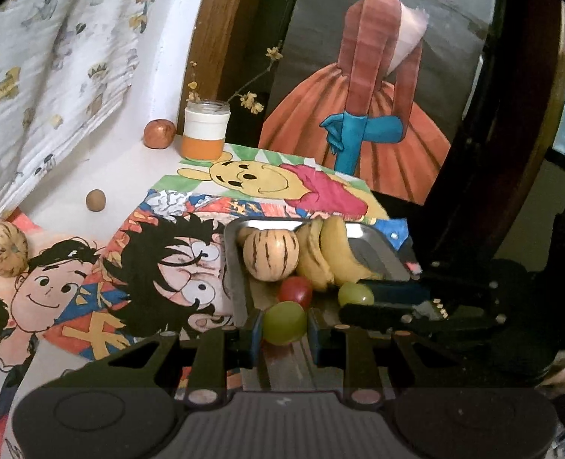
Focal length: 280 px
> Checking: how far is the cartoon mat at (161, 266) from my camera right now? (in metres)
The depth is 0.238 m.
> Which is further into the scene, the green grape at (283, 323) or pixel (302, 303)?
Looks like pixel (302, 303).
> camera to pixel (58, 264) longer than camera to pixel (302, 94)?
no
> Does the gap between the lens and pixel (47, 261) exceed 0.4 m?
no
